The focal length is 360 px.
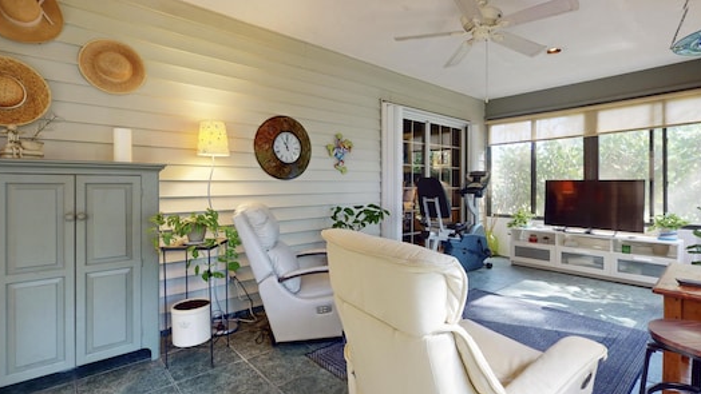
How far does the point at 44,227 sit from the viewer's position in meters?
2.17

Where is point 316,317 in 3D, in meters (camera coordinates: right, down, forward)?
(-0.25, 0.90, 2.73)

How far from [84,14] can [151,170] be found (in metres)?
1.19

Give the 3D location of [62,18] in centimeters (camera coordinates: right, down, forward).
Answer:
(-191, -119, 243)

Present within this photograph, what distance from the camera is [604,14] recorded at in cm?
293

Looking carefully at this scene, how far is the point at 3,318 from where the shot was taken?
2061 mm

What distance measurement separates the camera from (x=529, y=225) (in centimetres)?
543

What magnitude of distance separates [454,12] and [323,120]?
1654 mm

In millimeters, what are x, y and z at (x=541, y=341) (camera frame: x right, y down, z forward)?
(1492, 1125, 2765)

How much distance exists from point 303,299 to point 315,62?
2.43 metres

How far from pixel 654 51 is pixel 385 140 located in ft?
10.1

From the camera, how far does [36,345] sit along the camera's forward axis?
216 centimetres

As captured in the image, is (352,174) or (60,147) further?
(352,174)

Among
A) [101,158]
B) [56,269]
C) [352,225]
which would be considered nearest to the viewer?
[56,269]

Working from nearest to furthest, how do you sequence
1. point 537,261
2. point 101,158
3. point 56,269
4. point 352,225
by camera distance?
1. point 56,269
2. point 101,158
3. point 352,225
4. point 537,261

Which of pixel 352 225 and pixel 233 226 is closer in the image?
pixel 233 226

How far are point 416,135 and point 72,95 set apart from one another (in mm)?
3858

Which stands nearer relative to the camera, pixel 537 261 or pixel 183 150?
pixel 183 150

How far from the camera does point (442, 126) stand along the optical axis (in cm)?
541

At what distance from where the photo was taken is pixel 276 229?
2.97 m

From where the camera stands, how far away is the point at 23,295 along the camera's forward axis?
6.93 feet

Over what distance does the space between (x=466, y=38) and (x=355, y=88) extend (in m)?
1.32

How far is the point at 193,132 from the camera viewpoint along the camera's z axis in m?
3.02
